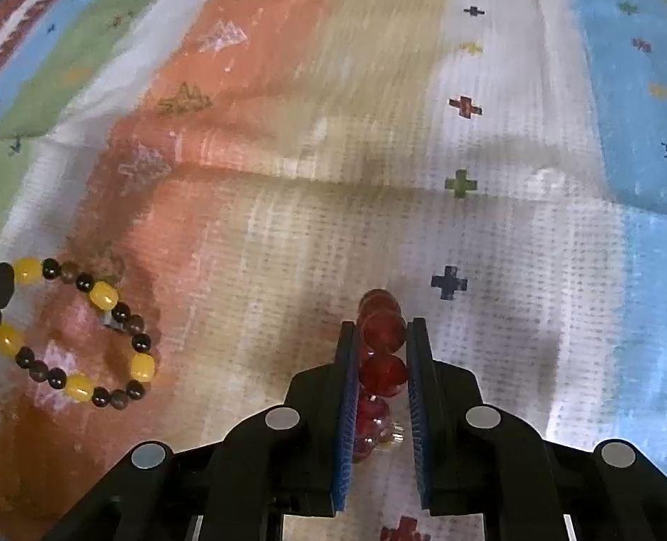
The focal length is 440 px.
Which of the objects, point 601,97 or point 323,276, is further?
point 601,97

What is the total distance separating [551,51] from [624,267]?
167mm

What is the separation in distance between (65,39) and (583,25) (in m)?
0.494

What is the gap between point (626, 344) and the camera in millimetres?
165

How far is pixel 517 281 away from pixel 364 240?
7.5 cm

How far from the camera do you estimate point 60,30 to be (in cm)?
36.2

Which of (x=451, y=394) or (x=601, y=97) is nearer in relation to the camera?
(x=451, y=394)

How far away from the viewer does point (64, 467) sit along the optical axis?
182 millimetres

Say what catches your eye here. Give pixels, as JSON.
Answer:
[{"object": "yellow-and-dark bead bracelet", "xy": [108, 298]}, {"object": "red bead bracelet", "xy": [382, 372]}]

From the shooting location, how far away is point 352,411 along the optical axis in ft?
0.302

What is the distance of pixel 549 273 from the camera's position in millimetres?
185

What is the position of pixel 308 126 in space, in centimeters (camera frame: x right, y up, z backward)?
(-1.6, 8.3, -24.3)

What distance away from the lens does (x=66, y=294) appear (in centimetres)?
21.9

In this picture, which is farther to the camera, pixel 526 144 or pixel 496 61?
pixel 496 61

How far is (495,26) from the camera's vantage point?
0.262m

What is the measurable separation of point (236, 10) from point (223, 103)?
11.5cm

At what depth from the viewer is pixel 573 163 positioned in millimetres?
207

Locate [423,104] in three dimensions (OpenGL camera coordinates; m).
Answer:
(0.051, 0.097, -0.237)
